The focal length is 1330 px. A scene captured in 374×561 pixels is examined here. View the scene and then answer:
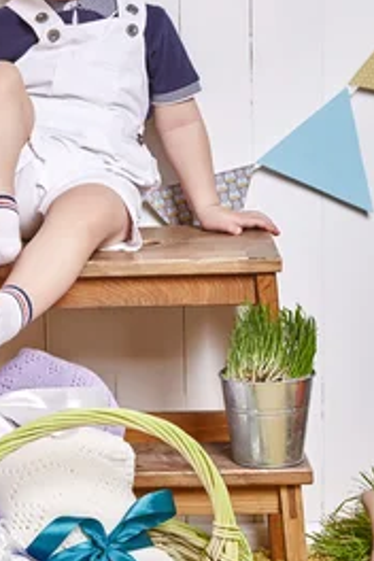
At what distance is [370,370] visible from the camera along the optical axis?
220 centimetres

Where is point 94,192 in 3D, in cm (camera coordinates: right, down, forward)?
(-13, -13, 189)

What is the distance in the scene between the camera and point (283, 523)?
178 cm

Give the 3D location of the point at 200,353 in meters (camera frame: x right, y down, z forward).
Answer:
(0.02, 0.12, 2.18)

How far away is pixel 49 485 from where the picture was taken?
1.54 m

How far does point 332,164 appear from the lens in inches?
83.8

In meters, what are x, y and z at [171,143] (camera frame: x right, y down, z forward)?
(-0.02, -0.21, 2.07)

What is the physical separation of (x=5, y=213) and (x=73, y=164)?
184 millimetres

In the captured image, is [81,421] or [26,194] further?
[26,194]

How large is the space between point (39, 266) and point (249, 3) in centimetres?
62

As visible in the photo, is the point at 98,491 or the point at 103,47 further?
the point at 103,47

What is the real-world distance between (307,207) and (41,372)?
64 centimetres

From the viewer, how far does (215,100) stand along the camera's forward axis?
2.12 m

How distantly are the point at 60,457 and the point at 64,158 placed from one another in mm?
565

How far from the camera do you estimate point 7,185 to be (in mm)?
1855

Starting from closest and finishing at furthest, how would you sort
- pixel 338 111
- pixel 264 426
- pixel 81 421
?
pixel 81 421 < pixel 264 426 < pixel 338 111

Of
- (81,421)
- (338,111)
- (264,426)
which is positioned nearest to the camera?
(81,421)

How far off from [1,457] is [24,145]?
64 cm

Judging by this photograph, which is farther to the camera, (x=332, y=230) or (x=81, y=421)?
(x=332, y=230)

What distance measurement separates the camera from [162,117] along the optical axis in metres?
2.07

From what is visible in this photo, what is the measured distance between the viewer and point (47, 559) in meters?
1.49

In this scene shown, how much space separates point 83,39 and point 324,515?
877 mm

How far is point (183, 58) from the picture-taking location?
2.05 metres
